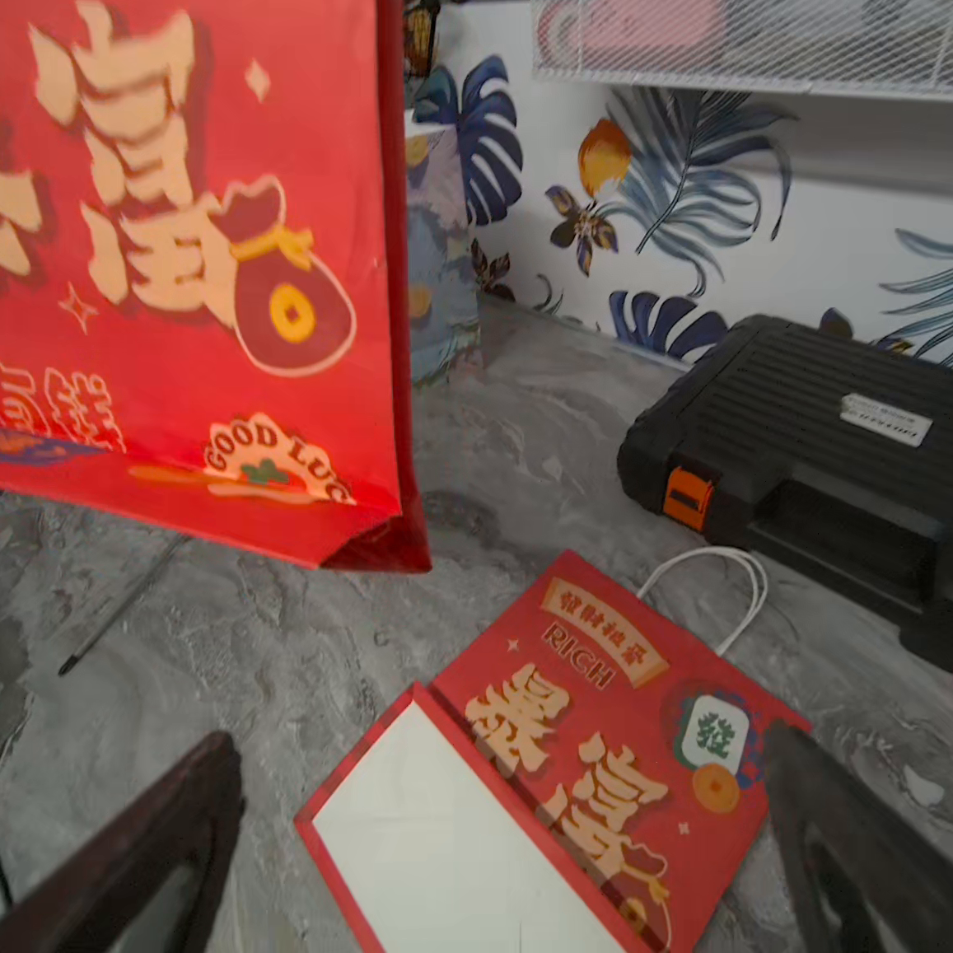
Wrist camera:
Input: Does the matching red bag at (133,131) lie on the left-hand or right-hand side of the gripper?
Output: Left!
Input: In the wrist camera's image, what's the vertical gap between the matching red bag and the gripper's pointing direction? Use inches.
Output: Roughly 3.7 in up.
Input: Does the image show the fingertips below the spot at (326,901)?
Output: No.
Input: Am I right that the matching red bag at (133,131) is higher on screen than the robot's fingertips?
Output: Yes.
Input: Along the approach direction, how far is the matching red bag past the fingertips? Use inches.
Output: 4.4 in ahead.
